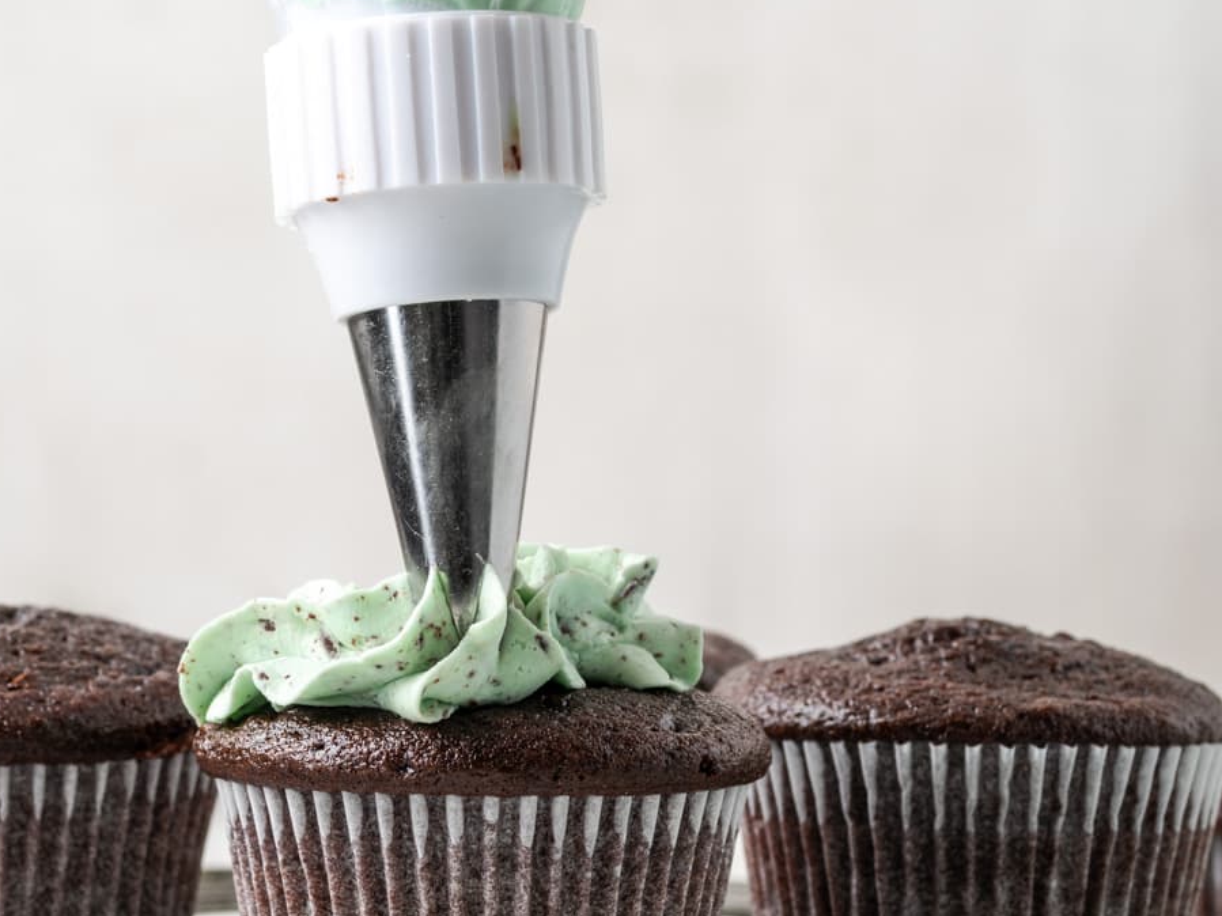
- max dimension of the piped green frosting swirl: 6.5 centimeters
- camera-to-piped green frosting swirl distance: 41.0 centimeters
